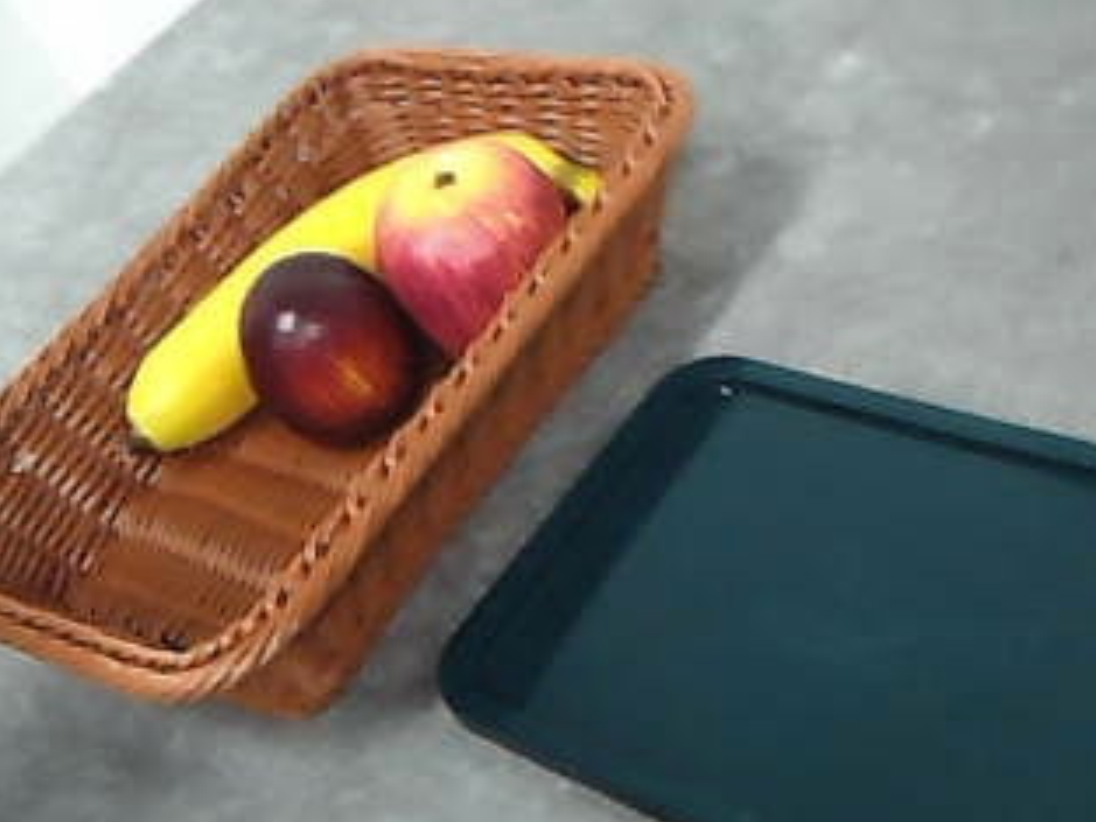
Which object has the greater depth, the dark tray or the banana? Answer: The banana
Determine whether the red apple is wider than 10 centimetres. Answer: No
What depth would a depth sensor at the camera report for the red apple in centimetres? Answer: About 53.2 centimetres
